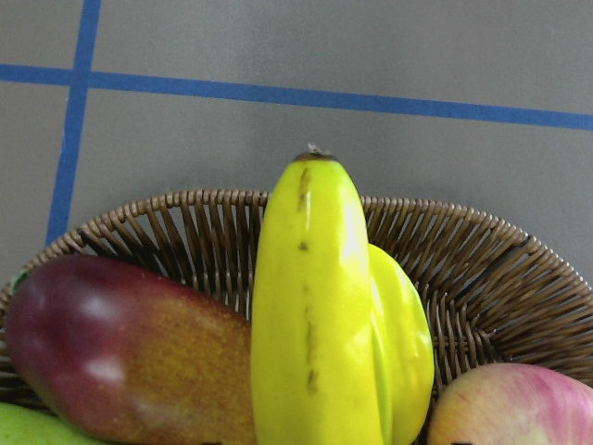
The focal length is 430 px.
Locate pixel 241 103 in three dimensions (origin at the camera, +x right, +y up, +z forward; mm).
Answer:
(-32, 69, 250)

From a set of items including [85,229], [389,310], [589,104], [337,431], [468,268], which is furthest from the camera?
[589,104]

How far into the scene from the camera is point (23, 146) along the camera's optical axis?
0.235 meters

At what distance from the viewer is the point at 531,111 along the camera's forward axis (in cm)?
26.7

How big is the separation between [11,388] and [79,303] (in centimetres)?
6.2

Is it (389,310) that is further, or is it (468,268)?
(468,268)

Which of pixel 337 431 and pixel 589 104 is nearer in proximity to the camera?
pixel 337 431

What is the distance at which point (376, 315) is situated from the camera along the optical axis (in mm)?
148

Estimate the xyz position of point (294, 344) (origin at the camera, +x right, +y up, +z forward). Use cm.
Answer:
(-0.1, -3.9, 13.4)

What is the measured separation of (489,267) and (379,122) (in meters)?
0.103

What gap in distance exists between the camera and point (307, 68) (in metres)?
0.257

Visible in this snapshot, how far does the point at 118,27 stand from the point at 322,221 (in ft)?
0.644

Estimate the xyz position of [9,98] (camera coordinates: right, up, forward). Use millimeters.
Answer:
(-161, 69, 239)

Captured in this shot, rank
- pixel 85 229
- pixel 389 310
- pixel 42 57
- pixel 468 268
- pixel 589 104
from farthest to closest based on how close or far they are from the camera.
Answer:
pixel 589 104, pixel 42 57, pixel 468 268, pixel 85 229, pixel 389 310

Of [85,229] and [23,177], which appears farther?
[23,177]

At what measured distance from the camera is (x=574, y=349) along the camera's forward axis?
0.705ft

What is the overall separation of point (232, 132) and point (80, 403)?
155 mm

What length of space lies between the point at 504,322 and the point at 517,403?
0.073 m

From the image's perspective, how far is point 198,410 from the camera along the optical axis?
6.32 inches

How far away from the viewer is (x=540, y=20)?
277 mm

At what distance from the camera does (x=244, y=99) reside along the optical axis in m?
0.251

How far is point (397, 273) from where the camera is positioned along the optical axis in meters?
0.169

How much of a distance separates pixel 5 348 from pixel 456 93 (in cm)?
27.5
